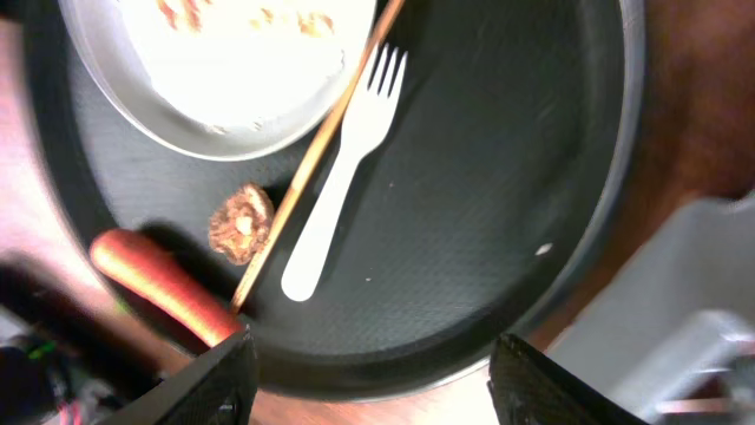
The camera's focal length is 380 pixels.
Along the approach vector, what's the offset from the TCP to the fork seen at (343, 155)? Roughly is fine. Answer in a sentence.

Along the gripper's pointing direction, the fork seen at (343, 155) lies ahead of the fingertips by 14cm.

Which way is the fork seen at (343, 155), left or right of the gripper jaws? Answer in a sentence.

For alignment with the fork seen at (343, 155), the direction of travel is left.

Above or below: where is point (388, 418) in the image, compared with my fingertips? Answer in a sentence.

Point (388, 418) appears below the fingertips in the image.

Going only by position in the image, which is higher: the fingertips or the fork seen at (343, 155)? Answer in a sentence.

The fork seen at (343, 155) is higher in the image.

